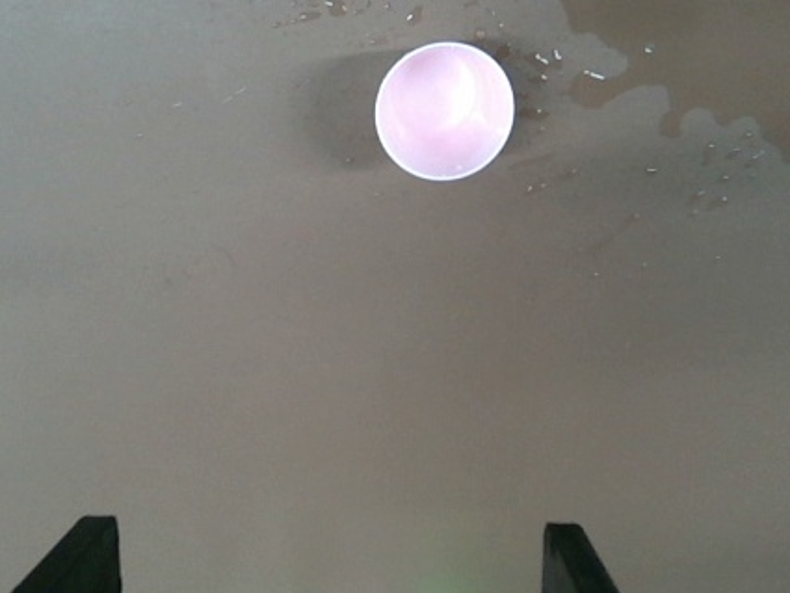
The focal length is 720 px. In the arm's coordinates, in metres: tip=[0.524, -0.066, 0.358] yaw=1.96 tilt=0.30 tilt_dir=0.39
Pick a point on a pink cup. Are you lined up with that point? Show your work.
Pink cup: at (443, 101)
Where the gripper would land: (359, 182)
Offset right in the picture ≈ 0.056 m
Offset up in the picture ≈ 0.056 m
Picture right, in the arm's axes = (cos(yaw), sin(yaw)) = (cos(1.96), sin(1.96)) = (-0.379, 0.925)
Picture up, in the arm's axes = (-sin(yaw), cos(yaw)) = (-0.925, -0.379)
Move = offset right × picture right + offset up × picture up = 0.056 × (-0.379, 0.925) + 0.056 × (-0.925, -0.379) = (-0.073, 0.031) m
Target = tip + move = (0.524, -0.066) + (-0.073, 0.031) = (0.451, -0.035) m
Length of the move = √((-0.073)² + 0.031²) = 0.079 m
Lined up (within 0.02 m)? 0.079 ≥ 0.02, so no
